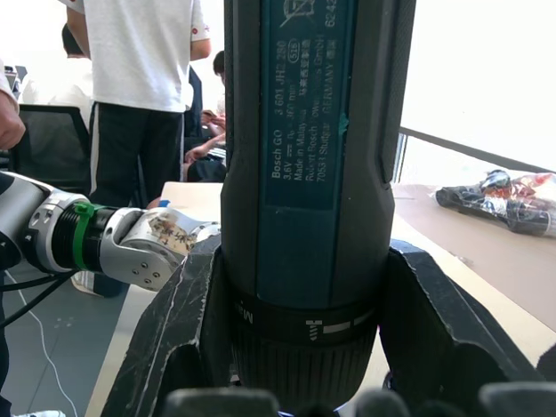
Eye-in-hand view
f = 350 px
How much more distant than the spot at pixel (390, 12) is the spot at pixel (103, 217)? Use millimeters. 225 mm
I'd like to know the distance between the spot at pixel (294, 60) and the spot at pixel (242, 306). Use millimeters. 51 mm
How far off is the spot at pixel (390, 12) from the spot at pixel (103, 217)? Use millimeters. 279 mm
depth from camera for the spot at pixel (242, 306)
Use millimeters. 76 mm
Say how far the spot at pixel (544, 307) is from the spot at pixel (188, 28). Use millimeters. 1272 mm
Of the two, the spot at pixel (294, 60) and the spot at pixel (544, 307), which is closest to the camera? the spot at pixel (294, 60)
How far back from the lens is the spot at pixel (423, 222)? Use millimeters. 574 mm
